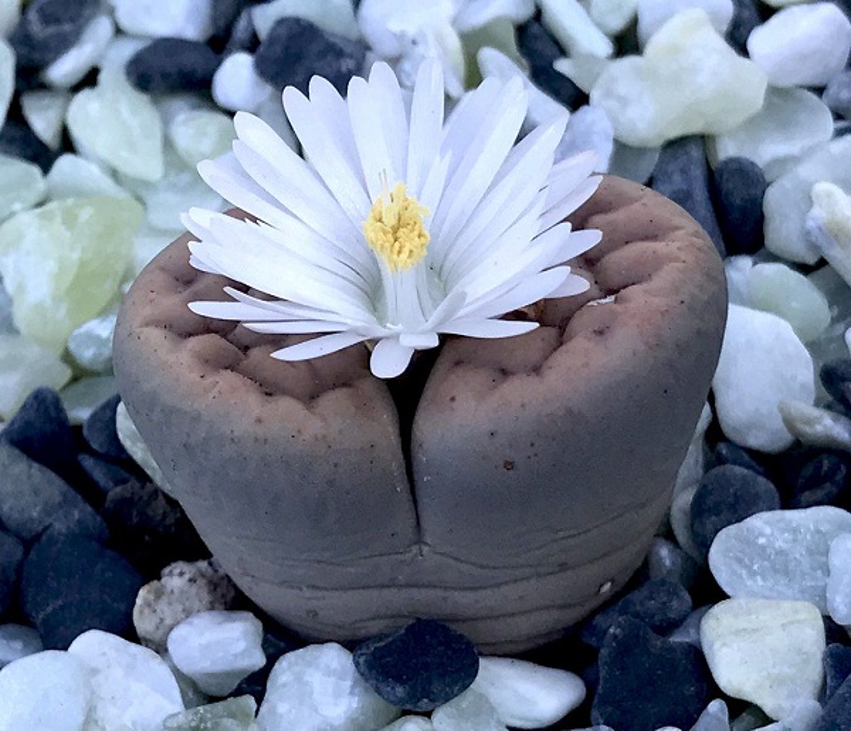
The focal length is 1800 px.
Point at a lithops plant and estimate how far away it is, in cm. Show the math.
Position in the image: (438, 436)
Edges: (149, 444), (707, 389)
Size in pixels = √((707 - 149)² + (444 - 389)²) = 561 px
Real size ≈ 3.0 cm
Depth = focal length × real size / size in pixels = 1800 × 3.0 / 561 = 9.6 cm
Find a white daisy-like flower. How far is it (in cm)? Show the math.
Position in the image: (392, 217)
Edges: (190, 243), (590, 195)
Size in pixels = √((590 - 190)² + (243 - 195)²) = 403 px
Real size ≈ 2.2 cm
Depth = focal length × real size / size in pixels = 1800 × 2.2 / 403 = 9.8 cm
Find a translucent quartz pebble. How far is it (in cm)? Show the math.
Position in the image: (672, 87)
Edges: (593, 104), (758, 67)
Size in pixels = √((758 - 593)² + (104 - 67)²) = 169 px
Real size ≈ 1.2 cm
Depth = focal length × real size / size in pixels = 1800 × 1.2 / 169 = 12.8 cm
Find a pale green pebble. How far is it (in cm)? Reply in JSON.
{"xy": [118, 127], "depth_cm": 13.6}
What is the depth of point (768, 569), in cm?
10.3
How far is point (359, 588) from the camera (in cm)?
10.0
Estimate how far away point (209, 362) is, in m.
0.097
